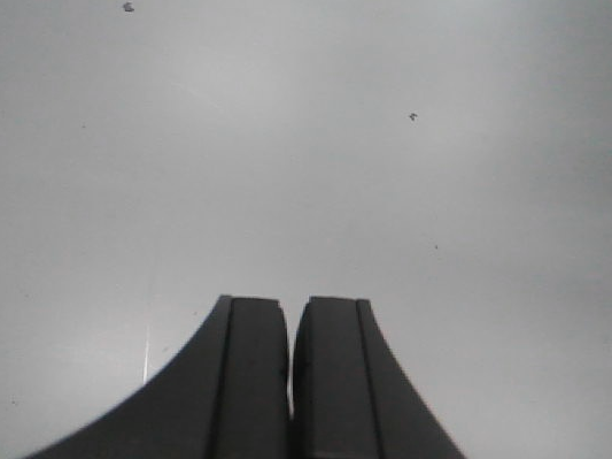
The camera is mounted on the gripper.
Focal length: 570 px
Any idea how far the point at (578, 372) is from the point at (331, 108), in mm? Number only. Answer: 774
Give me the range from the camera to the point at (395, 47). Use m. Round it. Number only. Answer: 1.31
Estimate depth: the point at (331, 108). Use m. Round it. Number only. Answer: 1.39
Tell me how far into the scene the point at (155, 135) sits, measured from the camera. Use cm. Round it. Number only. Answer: 138
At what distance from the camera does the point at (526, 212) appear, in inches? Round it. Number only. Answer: 47
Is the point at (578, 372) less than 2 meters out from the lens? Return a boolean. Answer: true
